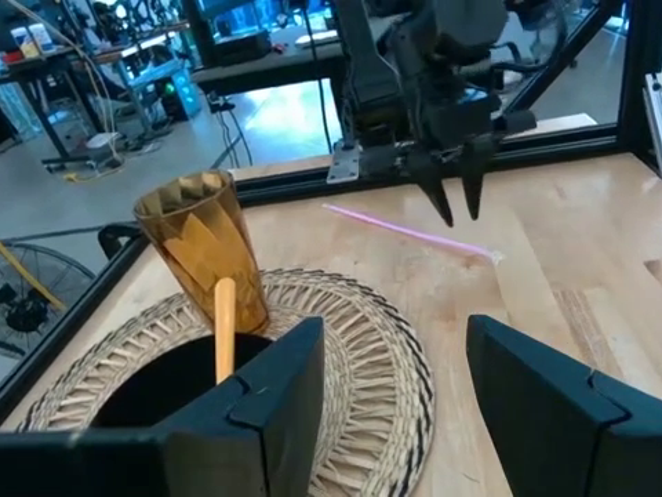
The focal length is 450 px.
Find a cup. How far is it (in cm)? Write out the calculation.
Position in the image: (189, 214)
Opposite edges: (170, 269), (251, 246)
Span in the image = √((251 − 170)² + (269 − 246)²) = 84 px
True span ≈ 7.3 cm
Depth = focal length × true span / span in the image = 450 × 7.3 / 84 = 39.1 cm
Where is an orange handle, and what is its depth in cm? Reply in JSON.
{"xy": [226, 290], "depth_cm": 37.9}
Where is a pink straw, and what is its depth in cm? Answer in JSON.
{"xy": [357, 216], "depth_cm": 63.1}
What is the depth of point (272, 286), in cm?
52.1
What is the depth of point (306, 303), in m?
0.483
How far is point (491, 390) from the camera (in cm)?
9.2
